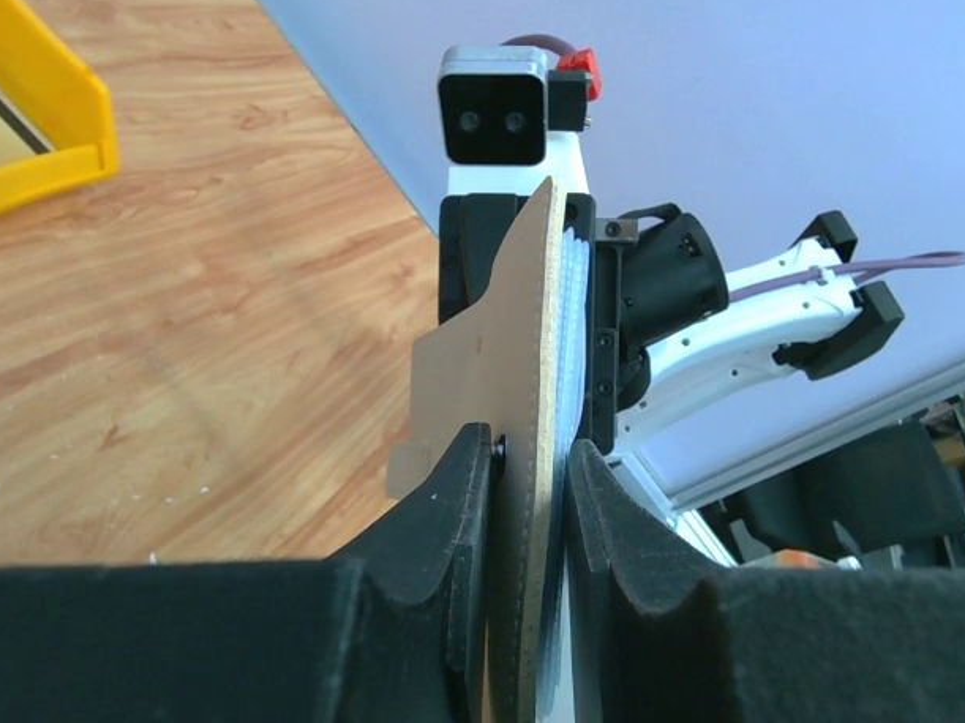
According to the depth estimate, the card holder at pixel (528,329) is 12.9 centimetres from the camera.
